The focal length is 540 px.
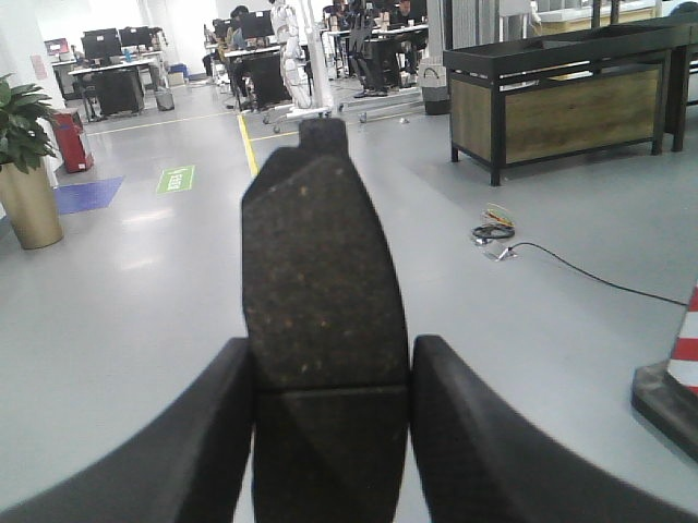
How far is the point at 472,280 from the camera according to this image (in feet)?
7.107

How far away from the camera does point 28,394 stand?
185.4cm

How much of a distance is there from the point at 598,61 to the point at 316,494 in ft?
11.329

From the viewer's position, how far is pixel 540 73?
117.73 inches

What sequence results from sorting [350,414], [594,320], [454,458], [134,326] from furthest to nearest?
1. [134,326]
2. [594,320]
3. [350,414]
4. [454,458]

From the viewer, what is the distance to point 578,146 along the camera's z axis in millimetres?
3198

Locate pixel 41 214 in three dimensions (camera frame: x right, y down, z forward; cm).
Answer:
(-172.9, -13.5, 316.8)

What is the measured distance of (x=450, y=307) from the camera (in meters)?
2.003

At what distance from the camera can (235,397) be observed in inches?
3.98

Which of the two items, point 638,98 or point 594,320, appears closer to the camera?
point 594,320

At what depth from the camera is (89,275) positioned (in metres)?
2.737

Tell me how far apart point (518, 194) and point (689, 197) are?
2.611 feet

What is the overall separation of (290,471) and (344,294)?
1.56 inches

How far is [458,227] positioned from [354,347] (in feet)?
8.630

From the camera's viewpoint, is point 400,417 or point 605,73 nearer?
point 400,417

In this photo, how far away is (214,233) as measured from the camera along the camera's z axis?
9.925 ft

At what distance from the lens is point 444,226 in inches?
106.77

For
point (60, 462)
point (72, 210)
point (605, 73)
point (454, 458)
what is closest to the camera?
point (454, 458)

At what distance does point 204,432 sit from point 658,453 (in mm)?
1523

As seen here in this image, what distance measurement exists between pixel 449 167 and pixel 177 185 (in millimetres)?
2023

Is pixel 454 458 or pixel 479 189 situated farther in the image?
pixel 479 189

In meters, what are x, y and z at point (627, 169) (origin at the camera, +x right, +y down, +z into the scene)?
(1.674, -0.391, 3.120)

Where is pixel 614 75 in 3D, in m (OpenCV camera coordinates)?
(1.579, -0.920, 3.081)
